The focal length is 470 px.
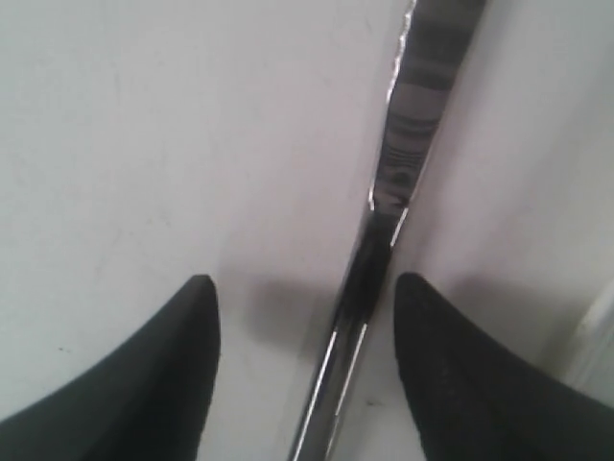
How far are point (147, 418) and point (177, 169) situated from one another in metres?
0.061

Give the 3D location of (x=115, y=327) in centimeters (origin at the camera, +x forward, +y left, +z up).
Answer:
(13.3, 5.3, -3.3)

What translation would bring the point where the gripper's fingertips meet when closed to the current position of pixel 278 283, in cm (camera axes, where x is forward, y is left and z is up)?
(1.1, 0.9, 1.4)

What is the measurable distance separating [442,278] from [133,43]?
0.100 metres

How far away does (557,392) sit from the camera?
0.078 meters

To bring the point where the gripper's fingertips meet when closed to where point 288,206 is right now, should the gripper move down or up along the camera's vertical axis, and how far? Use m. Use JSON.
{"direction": "up", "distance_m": 0.035}

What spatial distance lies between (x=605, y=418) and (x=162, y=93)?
11.2 cm

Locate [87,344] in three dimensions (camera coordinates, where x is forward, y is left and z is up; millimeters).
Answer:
(134, 61, -37)

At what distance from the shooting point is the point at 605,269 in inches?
5.12

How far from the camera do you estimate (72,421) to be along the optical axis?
0.223ft

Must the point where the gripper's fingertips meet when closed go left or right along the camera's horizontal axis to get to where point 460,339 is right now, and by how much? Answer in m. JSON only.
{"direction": "right", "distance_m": 0.030}

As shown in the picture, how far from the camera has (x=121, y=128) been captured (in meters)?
0.121

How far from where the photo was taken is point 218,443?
0.465ft

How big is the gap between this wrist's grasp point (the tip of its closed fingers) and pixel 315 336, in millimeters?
14

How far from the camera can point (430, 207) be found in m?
0.126

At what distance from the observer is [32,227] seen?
0.127m

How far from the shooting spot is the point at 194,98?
0.120 m

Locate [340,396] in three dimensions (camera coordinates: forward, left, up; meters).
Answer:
(0.138, -0.010, -0.054)

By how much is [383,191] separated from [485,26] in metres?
0.047

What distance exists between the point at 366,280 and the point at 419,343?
2.6cm

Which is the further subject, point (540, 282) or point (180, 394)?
point (540, 282)

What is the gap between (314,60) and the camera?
118mm

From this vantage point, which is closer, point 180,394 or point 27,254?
point 180,394
